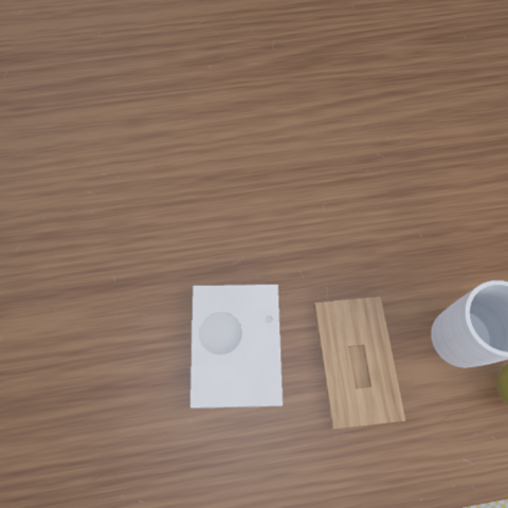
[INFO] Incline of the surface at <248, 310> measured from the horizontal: 0 deg
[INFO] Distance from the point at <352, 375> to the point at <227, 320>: 4.6 inches
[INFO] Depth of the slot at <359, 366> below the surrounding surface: 0.2 inches
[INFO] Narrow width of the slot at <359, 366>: 0.6 inches
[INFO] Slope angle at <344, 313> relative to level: 0 deg
